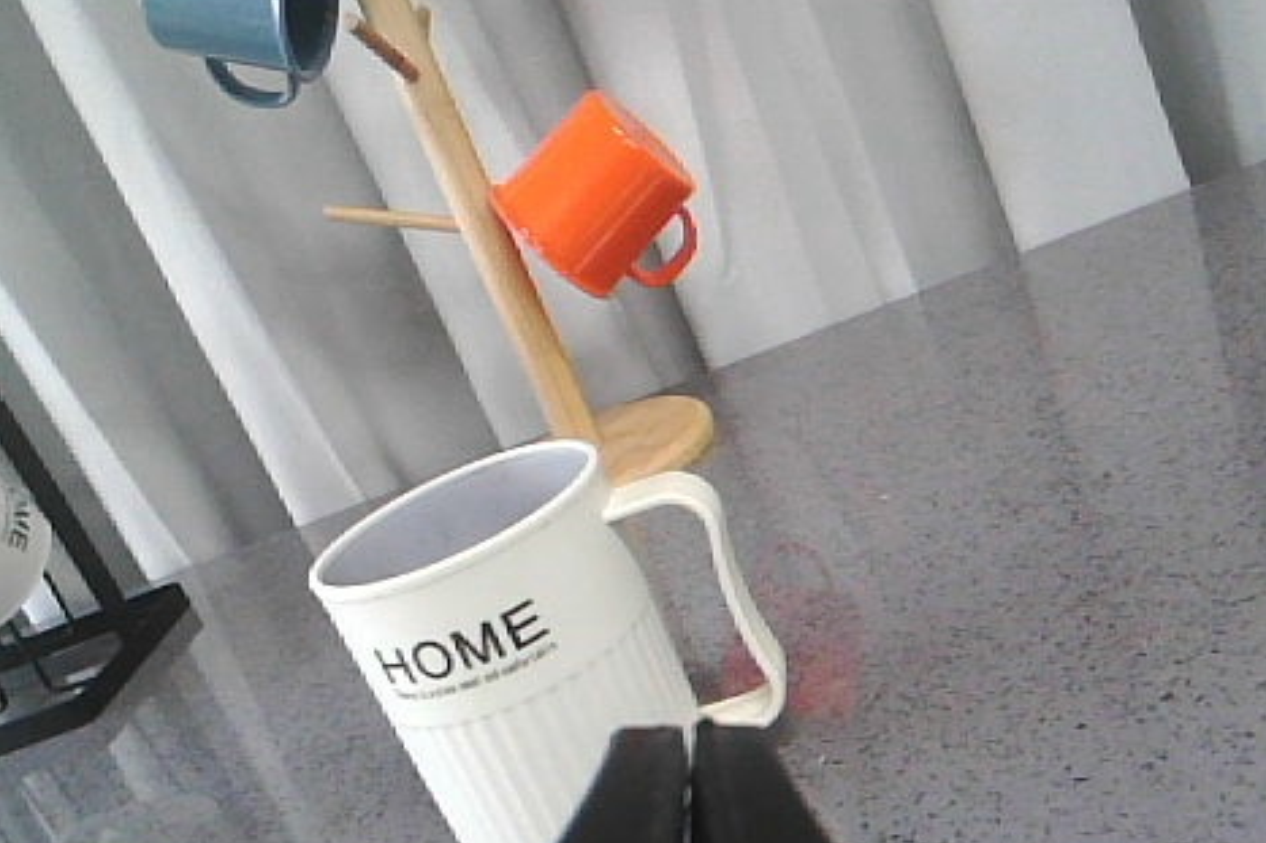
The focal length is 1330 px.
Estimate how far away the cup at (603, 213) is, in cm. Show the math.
Actual span ≈ 7.6 cm
Opposite edges: (553, 266), (668, 147)
Apparent span = √((668 − 553)² + (266 − 147)²) = 165 px
Depth = focal length × actual span / apparent span = 1330 × 7.6 / 165 = 61.3 cm
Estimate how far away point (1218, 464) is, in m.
0.428
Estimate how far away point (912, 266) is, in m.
0.727
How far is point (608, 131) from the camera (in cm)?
59.1
